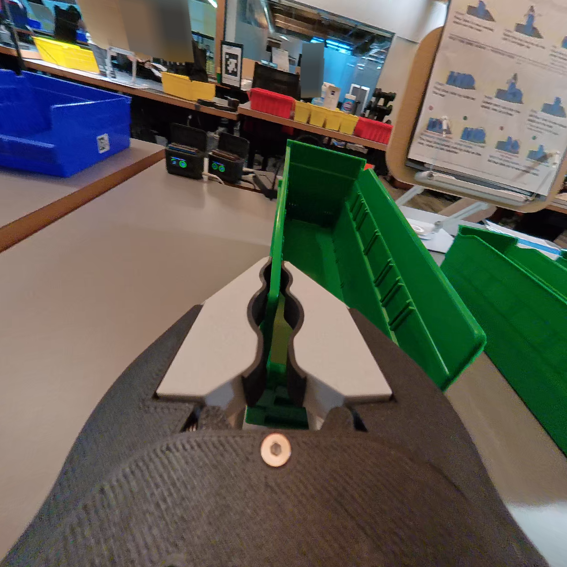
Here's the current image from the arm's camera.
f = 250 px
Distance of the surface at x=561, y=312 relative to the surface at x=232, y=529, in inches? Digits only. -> 13.7
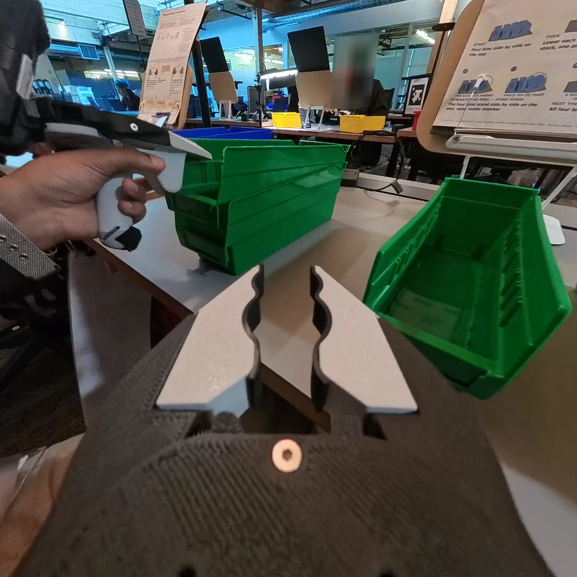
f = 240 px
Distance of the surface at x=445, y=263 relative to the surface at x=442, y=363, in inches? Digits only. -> 9.4
